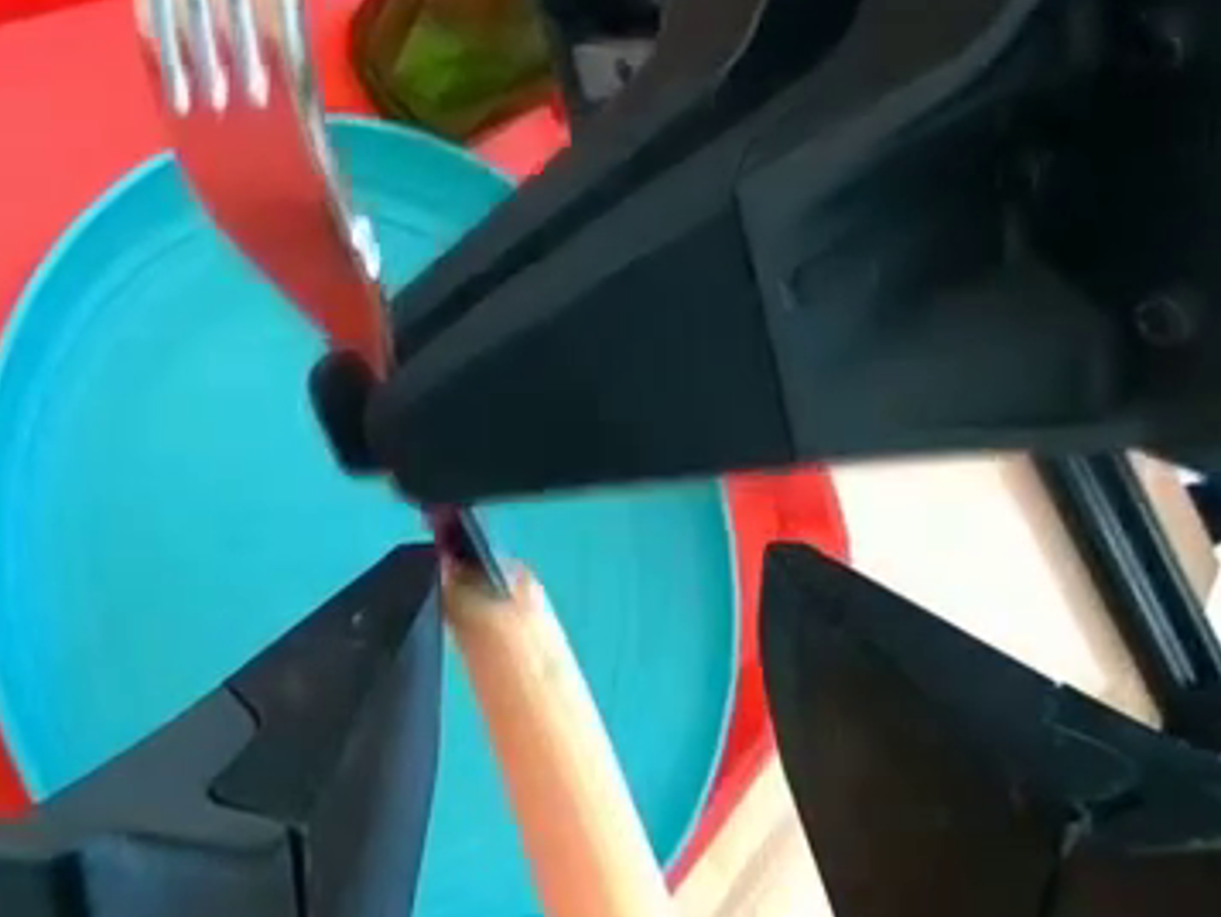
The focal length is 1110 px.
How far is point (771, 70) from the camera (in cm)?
10.5
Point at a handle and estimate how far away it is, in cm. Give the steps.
Position in the image: (593, 863)
Edge pixels: (518, 816), (621, 779)
Size in the image = √((621 − 518)² + (816 − 779)²) = 109 px
True size ≈ 1.1 cm
Depth = focal length × true size ÷ size in the image = 1110 × 1.1 ÷ 109 = 11.2 cm
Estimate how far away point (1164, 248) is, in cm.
9.4
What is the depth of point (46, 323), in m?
0.267
